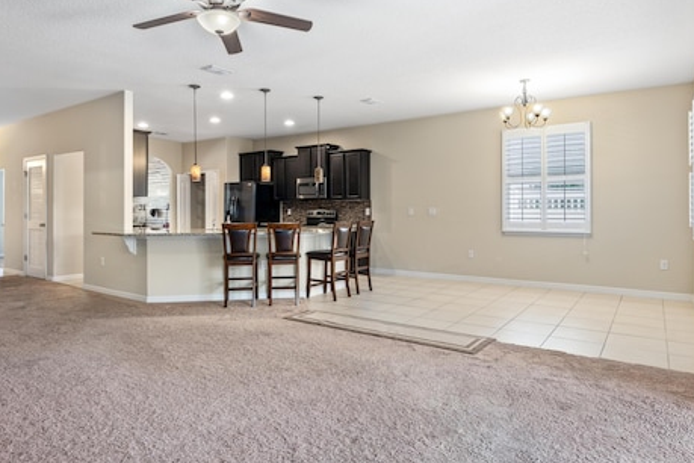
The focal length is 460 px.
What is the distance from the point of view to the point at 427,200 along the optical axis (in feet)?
24.4

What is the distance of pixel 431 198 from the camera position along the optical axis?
7.38 metres

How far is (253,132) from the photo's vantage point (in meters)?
9.05

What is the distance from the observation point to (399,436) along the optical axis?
231cm

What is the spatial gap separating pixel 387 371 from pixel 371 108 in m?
4.53

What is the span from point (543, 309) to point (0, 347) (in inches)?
201

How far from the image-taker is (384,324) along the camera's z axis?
14.6 feet

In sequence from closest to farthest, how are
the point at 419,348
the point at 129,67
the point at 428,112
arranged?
1. the point at 419,348
2. the point at 129,67
3. the point at 428,112

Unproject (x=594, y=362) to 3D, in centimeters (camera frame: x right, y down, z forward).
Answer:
(178, 93, 336)

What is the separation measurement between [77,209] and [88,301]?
2.54 metres

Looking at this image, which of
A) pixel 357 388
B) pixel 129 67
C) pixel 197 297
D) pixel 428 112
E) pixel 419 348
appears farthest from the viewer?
pixel 428 112

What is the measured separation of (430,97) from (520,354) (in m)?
3.75

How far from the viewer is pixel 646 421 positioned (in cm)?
247

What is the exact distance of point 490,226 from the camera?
22.3 feet

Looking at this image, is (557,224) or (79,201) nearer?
(557,224)

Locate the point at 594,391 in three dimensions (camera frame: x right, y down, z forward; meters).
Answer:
(1.50, 0.96, 2.84)

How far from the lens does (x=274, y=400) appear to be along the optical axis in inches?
108

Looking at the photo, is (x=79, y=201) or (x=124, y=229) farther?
(x=79, y=201)

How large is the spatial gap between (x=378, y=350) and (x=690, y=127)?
13.9 ft

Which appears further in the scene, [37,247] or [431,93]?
[37,247]

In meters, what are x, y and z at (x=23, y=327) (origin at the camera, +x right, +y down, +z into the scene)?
(-3.07, 0.90, 4.43)

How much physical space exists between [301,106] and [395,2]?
3629mm

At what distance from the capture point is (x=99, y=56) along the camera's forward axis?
4446 millimetres
